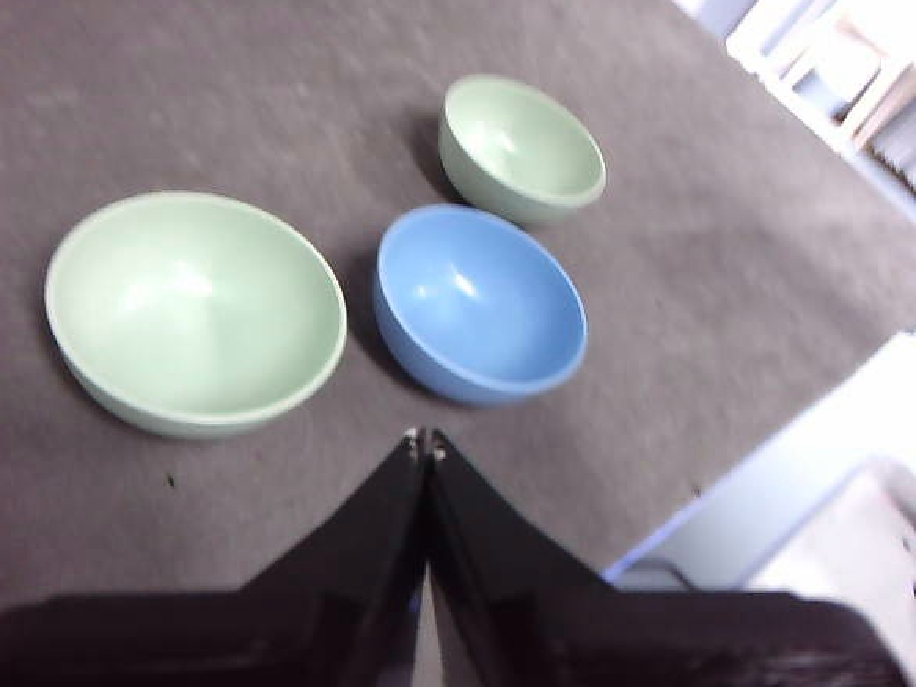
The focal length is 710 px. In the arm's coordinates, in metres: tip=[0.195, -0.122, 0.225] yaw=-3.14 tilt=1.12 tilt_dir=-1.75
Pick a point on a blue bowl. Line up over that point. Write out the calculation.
Blue bowl: at (478, 308)
Going straight down, the gripper lands: below the picture
Offset right in the picture ~ 0.120 m
Offset up in the picture ~ 0.255 m
Picture right, in the arm's axes = (cos(yaw), sin(yaw)) = (cos(-3.14), sin(-3.14)) = (-1.000, -0.002)
Picture up, in the arm's axes = (-sin(yaw), cos(yaw)) = (0.002, -1.000)
Move = offset right * picture right + offset up * picture up = 0.120 * (-1.000, -0.002) + 0.255 * (0.002, -1.000) = (-0.119, -0.255) m
Goal = tip + move = (0.195, -0.122) + (-0.119, -0.255) = (0.076, -0.377) m
Distance to move = sqrt((-0.119)**2 + (-0.255)**2) = 0.281 m
Lined up before moving (within 0.02 m)? 0.281 >= 0.02, so no
